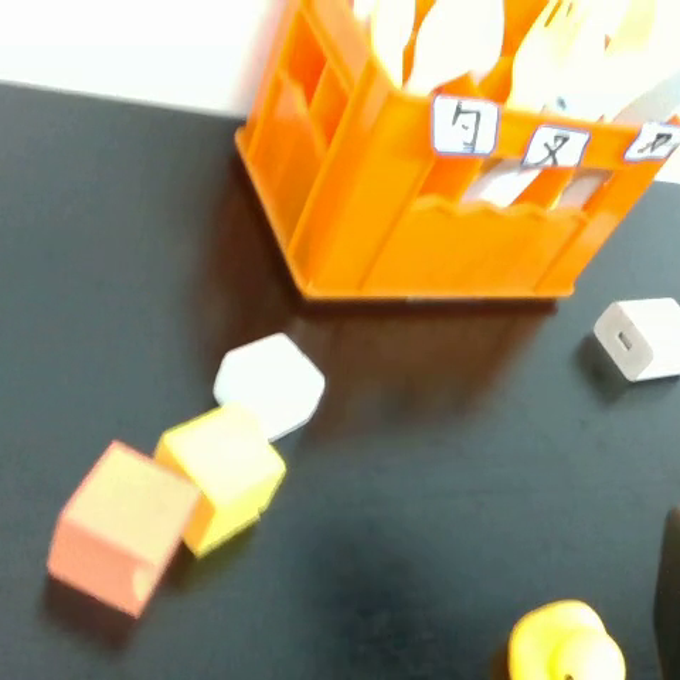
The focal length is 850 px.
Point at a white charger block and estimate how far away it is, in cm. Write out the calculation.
Pixel: (652, 340)
Edges: (623, 301), (678, 374)
Size in pixels = sqrt((678 - 623)**2 + (374 - 301)**2) = 91 px
Actual size ~ 5.9 cm
Depth = focal length * actual size / size in pixels = 850 * 5.9 / 91 = 55.1 cm
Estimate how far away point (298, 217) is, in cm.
47.9
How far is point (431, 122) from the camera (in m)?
0.382
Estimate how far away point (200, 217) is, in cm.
49.2
